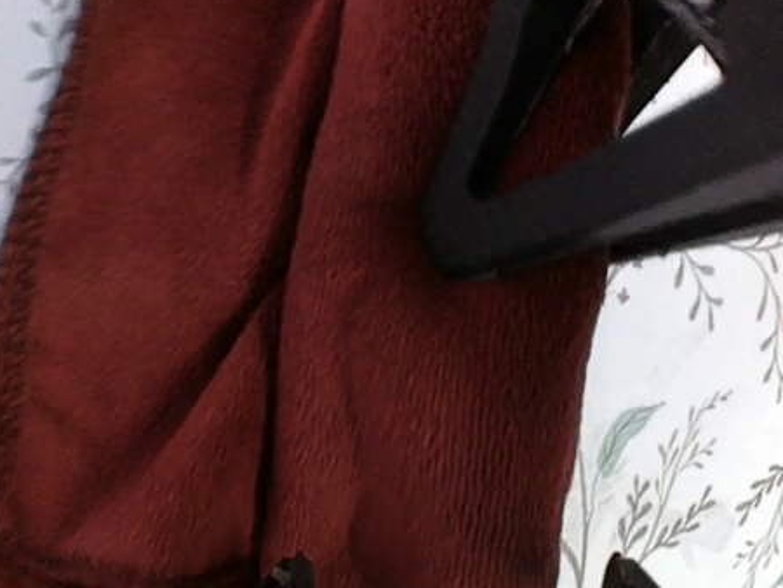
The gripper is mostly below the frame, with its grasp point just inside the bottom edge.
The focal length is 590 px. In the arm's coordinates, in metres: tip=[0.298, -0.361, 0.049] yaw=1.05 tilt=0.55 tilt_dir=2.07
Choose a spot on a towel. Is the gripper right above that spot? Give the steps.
Towel: pixel (237, 378)
Where the gripper would land: (451, 574)
Offset right in the image ≈ -0.037 m
Offset up in the image ≈ 0.033 m
Image right, in the arm's axes = (cos(yaw), sin(yaw)) = (cos(1.05), sin(1.05)) = (0.498, 0.867)
Image up, in the arm's axes = (-sin(yaw), cos(yaw)) = (-0.867, 0.498)
Move = offset right × image right + offset up × image up = -0.037 × (0.498, 0.867) + 0.033 × (-0.867, 0.498) = (-0.047, -0.016) m
Goal = tip + move = (0.298, -0.361) + (-0.047, -0.016) = (0.251, -0.377) m
Length of the move = √((-0.047)² + (-0.016)²) = 0.050 m
Lined up (within 0.02 m)? 0.050 ≥ 0.02, so no
